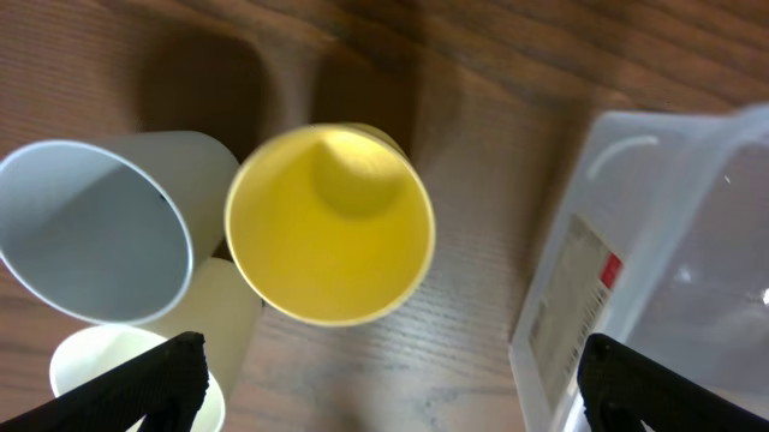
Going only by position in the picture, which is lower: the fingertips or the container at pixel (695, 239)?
The fingertips.
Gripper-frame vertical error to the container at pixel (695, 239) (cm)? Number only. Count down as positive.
3.7
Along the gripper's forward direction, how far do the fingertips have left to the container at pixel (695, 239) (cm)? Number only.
12.2
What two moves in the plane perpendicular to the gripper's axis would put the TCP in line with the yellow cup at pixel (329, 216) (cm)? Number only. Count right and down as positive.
-3.1, 2.3
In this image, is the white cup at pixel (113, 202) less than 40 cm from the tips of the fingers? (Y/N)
Y.
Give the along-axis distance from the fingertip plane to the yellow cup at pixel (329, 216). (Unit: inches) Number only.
4.8
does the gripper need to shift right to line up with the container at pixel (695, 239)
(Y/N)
Y.
